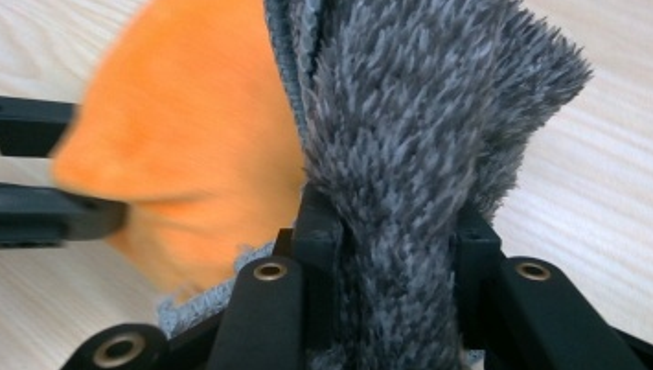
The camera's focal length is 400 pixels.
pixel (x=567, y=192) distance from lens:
191 millimetres
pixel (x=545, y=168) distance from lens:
197 millimetres
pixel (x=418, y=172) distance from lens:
74 millimetres
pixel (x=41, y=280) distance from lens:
196 millimetres
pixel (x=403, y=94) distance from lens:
73 millimetres
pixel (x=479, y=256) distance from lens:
74 millimetres
